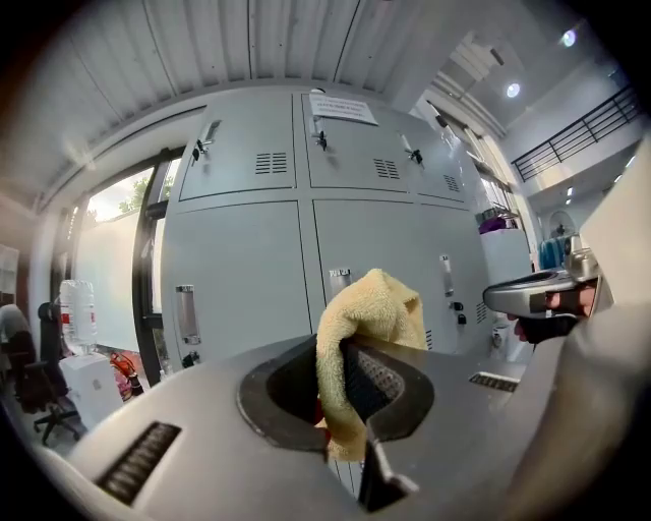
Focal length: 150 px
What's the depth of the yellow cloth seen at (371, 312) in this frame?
~8.8 centimetres.

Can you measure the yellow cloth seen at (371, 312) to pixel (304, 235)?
~22.0 centimetres.

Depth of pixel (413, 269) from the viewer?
~32.1 centimetres.

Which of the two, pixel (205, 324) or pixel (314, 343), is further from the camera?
Pixel (205, 324).

